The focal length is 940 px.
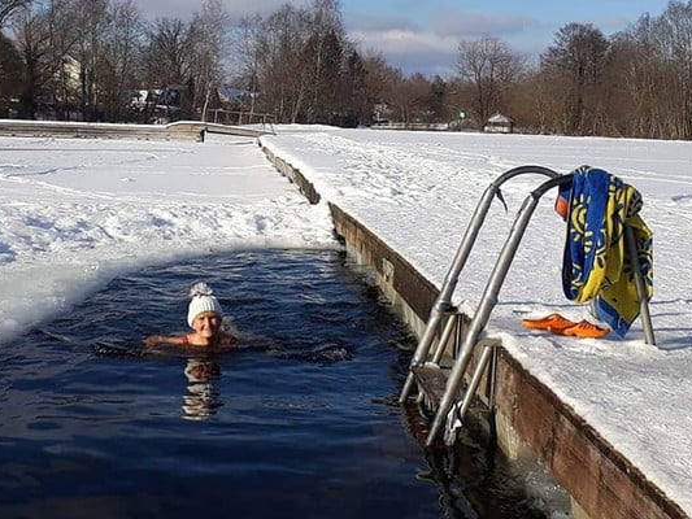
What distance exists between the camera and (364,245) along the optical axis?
33.7 feet

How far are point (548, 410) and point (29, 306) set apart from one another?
4.74 meters

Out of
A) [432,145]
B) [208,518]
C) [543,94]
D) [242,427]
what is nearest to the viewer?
[208,518]

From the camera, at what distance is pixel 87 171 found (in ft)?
63.6

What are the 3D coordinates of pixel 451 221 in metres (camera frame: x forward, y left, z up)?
(11.09, -1.22, 0.45)

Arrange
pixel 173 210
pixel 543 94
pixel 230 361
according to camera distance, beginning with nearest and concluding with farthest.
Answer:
pixel 230 361 < pixel 173 210 < pixel 543 94

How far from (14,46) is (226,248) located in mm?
60329

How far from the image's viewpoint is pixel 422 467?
15.1ft

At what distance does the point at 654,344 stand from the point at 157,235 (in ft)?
24.7

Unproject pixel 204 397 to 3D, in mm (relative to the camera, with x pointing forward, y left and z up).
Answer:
(5632, 850, -831)

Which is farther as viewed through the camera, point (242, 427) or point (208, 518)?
point (242, 427)

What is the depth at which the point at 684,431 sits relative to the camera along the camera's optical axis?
3.61m

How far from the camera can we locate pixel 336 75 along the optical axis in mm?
76684

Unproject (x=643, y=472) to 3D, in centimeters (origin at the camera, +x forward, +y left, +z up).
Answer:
(312, -96, -69)

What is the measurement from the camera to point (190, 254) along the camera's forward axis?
34.6ft

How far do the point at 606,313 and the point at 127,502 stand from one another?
2.50 metres

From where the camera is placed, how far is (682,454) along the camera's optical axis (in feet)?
11.0

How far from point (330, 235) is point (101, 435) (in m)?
7.85

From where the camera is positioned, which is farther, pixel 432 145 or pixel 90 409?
pixel 432 145

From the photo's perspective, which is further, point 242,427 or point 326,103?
point 326,103

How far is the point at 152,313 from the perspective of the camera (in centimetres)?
780

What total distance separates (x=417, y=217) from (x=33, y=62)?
60.3 meters

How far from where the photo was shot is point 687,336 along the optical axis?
17.3 feet
